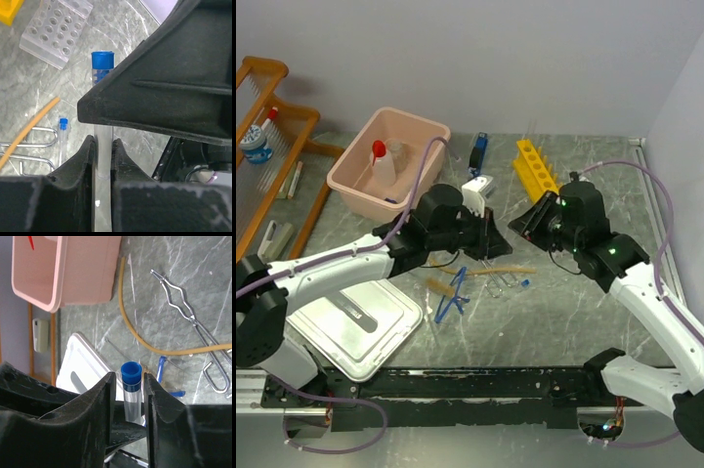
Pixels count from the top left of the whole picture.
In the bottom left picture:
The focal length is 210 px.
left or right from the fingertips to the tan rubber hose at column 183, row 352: right
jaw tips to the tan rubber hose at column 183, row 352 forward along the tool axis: 14.7 cm
